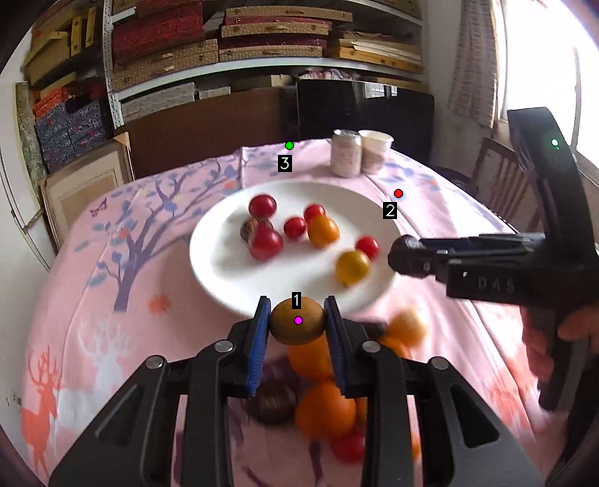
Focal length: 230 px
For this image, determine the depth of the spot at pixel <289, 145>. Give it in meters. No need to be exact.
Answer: 0.59 m
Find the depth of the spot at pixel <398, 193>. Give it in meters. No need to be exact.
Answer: 0.40 m
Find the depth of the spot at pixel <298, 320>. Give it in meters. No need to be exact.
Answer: 0.11 m
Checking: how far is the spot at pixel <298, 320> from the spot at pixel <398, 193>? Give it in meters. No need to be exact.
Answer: 0.37 m
